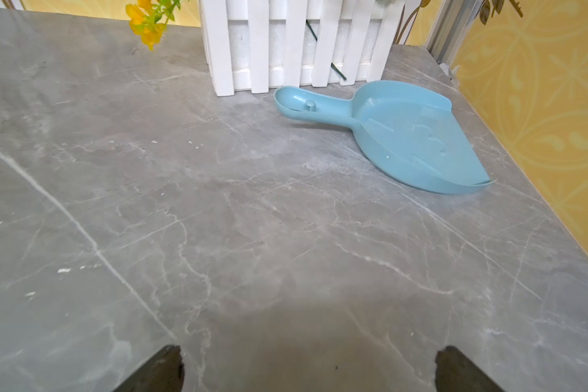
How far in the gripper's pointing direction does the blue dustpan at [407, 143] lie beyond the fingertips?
20.7 centimetres.
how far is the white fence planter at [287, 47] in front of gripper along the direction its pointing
24.9 centimetres.
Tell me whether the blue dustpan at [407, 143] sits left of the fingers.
No.
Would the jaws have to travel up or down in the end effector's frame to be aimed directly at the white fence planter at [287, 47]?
Up.
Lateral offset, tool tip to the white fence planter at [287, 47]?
Left: 2.0 centimetres.
